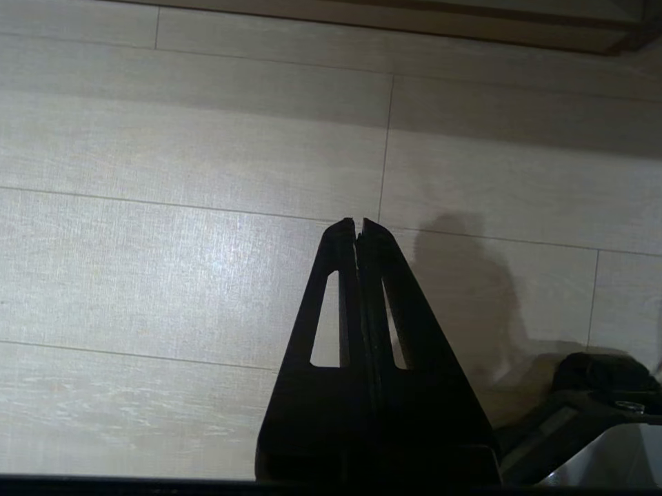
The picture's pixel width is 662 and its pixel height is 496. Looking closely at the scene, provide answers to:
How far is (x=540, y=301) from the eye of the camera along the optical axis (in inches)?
22.94

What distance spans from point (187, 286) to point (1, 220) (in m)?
0.252

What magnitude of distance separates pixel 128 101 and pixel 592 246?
62.1 cm

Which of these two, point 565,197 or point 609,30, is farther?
point 565,197

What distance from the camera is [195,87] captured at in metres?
0.569

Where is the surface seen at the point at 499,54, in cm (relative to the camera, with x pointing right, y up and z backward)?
(21.4, 24.6, -57.9)

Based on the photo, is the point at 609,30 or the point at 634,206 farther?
the point at 634,206

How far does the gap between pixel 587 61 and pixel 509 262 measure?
0.275 m

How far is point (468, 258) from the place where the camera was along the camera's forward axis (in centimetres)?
58.1

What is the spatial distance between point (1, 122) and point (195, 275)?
315mm

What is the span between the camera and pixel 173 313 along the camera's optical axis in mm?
567

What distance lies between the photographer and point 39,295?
0.559 m

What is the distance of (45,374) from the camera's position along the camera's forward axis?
1.837 feet

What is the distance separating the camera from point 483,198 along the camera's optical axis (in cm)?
58.2

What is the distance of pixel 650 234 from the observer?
1.926ft

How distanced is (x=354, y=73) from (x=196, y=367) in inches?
16.80

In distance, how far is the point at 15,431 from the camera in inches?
22.06

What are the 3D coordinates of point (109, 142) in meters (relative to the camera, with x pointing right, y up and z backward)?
(-0.282, 0.135, -0.564)

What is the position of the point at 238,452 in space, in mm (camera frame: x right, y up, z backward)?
(-120, -265, -573)

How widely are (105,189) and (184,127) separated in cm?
12.8
